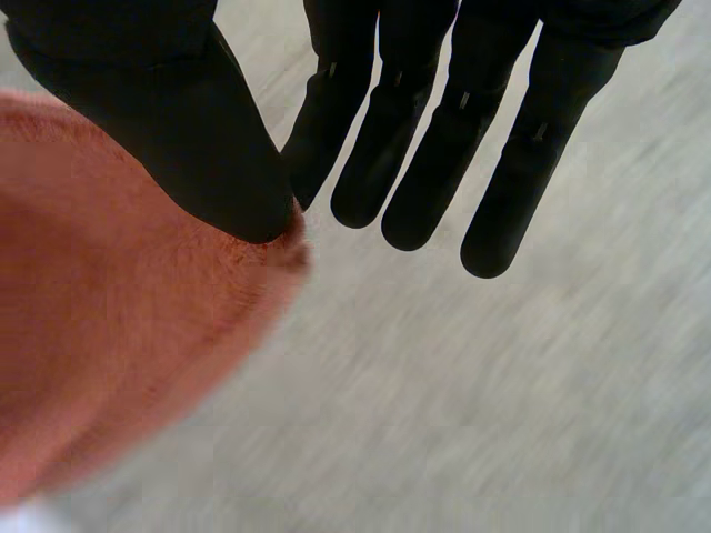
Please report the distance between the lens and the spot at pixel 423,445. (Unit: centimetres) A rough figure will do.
52
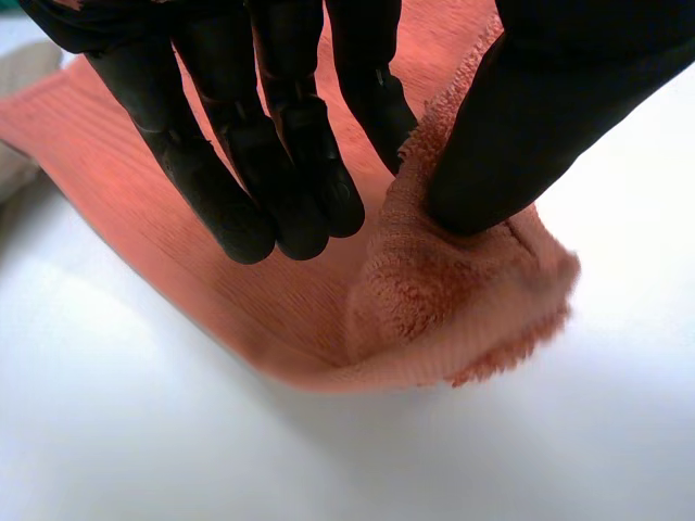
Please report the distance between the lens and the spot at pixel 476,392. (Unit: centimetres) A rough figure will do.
15
